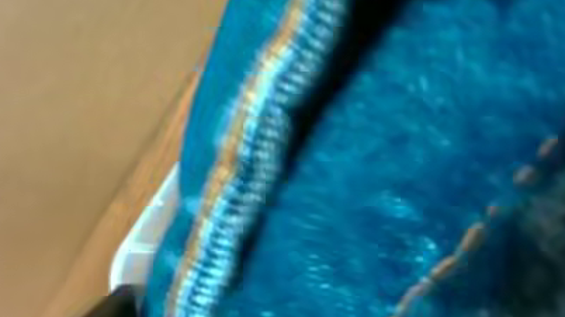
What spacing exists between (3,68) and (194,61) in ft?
0.635

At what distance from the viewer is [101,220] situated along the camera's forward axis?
0.569m

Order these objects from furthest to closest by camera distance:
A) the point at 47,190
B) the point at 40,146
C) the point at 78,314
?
1. the point at 78,314
2. the point at 47,190
3. the point at 40,146

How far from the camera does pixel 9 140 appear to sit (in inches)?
17.03

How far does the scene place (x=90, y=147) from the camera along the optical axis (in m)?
0.497

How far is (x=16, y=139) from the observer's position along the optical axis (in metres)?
0.437

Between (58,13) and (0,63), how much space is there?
6.9 cm

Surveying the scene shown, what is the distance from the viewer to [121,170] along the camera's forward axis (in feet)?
1.786

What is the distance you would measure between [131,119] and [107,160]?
2.38 inches

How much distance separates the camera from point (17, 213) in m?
0.494

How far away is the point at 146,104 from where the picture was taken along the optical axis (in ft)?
1.646

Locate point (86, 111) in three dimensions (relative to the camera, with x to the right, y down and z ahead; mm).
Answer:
(-207, -50, 463)

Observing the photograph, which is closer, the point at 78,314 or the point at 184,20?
the point at 184,20

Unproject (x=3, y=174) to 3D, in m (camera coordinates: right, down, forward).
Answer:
(-0.293, 0.017, 0.453)

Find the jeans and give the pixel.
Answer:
[453, 173]

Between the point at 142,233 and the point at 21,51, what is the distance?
8.87 inches

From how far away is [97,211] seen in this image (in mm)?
564

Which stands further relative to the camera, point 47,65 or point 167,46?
point 167,46
